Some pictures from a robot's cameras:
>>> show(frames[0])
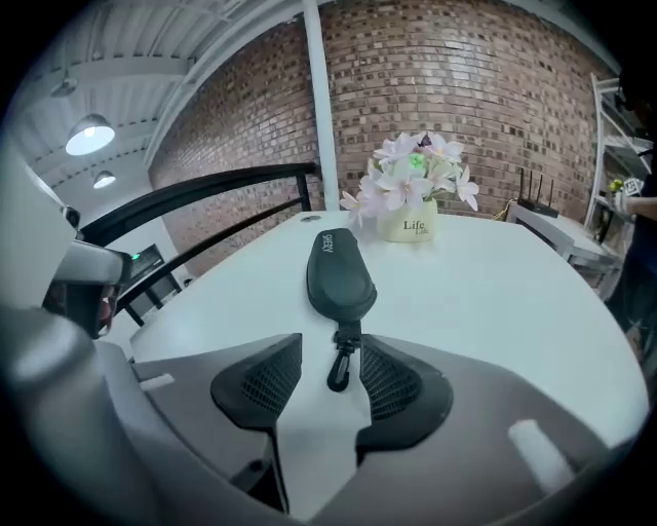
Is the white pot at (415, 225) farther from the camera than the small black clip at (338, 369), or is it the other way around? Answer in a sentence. Checking the white pot at (415, 225) against the small black clip at (338, 369), the farther from the camera turns out to be the white pot.
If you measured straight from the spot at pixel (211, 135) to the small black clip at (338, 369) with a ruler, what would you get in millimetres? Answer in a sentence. The segment joining the spot at pixel (211, 135) and the small black clip at (338, 369) has a length of 2284 millimetres.
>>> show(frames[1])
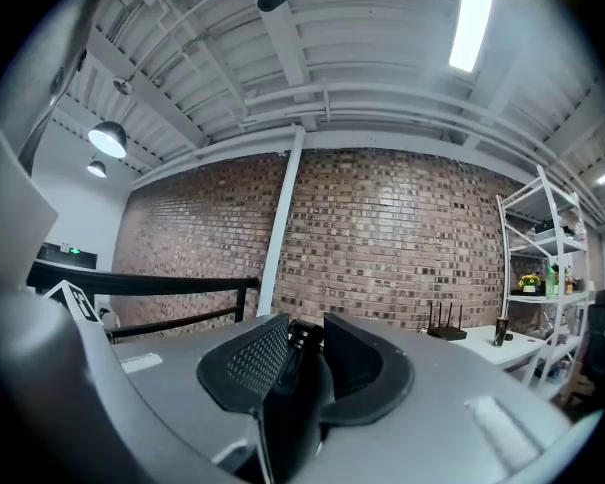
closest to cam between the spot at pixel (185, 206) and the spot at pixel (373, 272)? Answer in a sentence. Of the spot at pixel (373, 272) and the spot at pixel (185, 206), the one nearer the lens is the spot at pixel (373, 272).
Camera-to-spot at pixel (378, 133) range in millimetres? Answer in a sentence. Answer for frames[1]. The z-distance from the camera to the spot at pixel (378, 133) is 1264 millimetres.
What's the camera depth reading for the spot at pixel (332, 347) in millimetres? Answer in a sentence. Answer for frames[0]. From the lens, the spot at pixel (332, 347) is about 127 millimetres away.
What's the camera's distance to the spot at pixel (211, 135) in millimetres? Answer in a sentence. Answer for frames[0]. The distance between the lens and the spot at pixel (211, 135) is 1201 millimetres.
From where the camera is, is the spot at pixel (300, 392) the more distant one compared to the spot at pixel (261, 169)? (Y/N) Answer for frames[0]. N
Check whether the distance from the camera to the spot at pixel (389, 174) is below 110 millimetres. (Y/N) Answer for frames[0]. N
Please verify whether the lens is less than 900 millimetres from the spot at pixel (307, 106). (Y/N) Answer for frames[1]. N
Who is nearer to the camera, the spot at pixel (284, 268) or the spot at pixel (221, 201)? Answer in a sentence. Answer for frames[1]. Comparing how far the spot at pixel (284, 268) and the spot at pixel (221, 201) are from the camera, the nearer is the spot at pixel (284, 268).
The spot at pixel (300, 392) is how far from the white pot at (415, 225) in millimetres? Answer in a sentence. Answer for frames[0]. distance from the white pot at (415, 225) to the spot at pixel (300, 392) is roughly 284 millimetres
